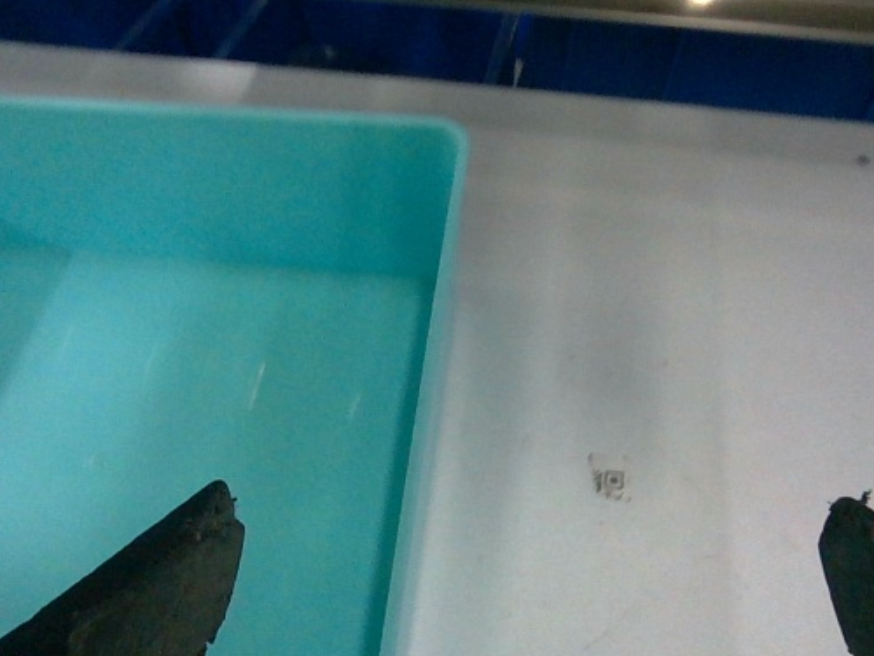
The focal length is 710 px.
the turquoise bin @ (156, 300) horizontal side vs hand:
Left
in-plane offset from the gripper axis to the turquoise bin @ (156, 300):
Left 17.2 centimeters / down 8.8 centimeters
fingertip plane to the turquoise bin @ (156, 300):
24.0 centimeters
